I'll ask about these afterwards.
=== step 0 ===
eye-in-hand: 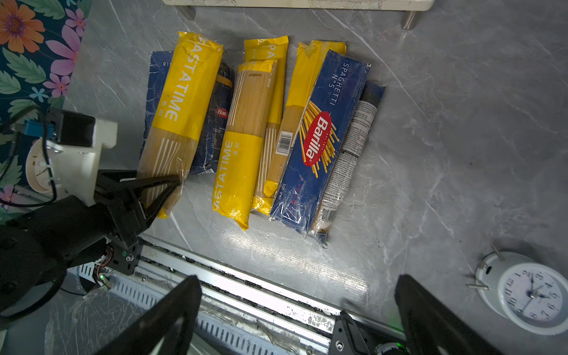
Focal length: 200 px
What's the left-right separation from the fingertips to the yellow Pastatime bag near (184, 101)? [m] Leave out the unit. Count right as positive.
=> -0.167
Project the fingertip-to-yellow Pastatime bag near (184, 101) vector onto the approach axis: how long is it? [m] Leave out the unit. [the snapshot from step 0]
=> 0.252
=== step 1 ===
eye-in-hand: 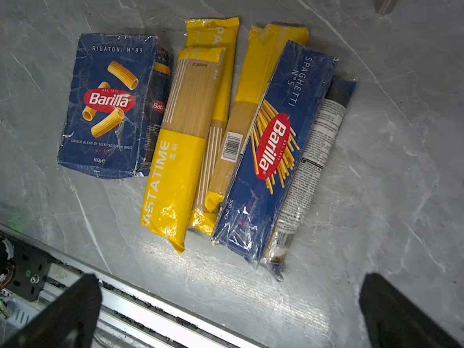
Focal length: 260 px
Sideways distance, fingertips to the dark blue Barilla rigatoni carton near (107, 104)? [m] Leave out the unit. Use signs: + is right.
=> -0.183
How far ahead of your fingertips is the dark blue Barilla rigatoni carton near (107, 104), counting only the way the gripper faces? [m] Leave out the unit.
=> 0.324
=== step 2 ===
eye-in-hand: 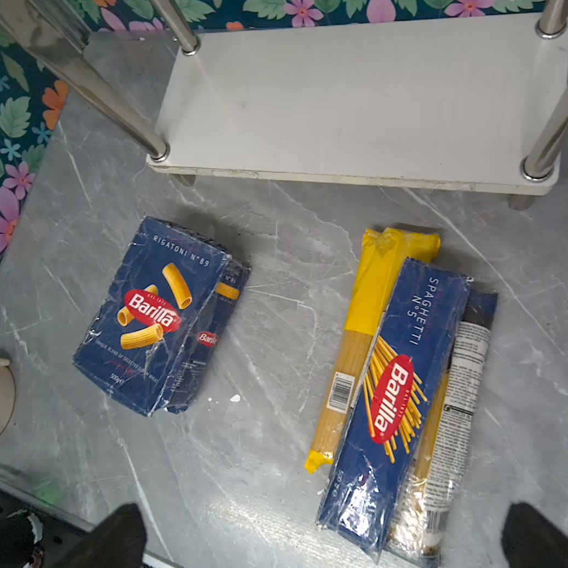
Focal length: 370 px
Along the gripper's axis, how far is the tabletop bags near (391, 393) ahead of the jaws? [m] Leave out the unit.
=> 0.221
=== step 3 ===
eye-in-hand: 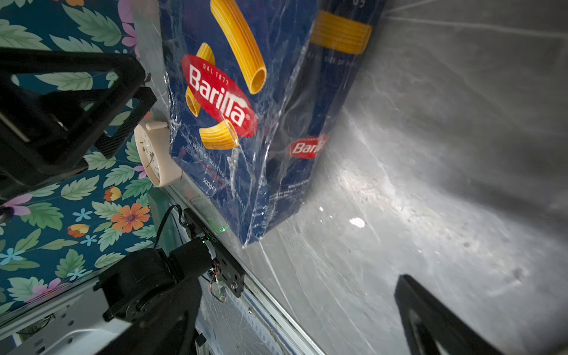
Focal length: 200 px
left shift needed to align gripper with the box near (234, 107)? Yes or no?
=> Yes.
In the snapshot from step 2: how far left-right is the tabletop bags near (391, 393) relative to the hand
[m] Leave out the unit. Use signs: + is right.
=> 0.071
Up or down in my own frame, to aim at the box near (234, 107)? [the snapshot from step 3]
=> up
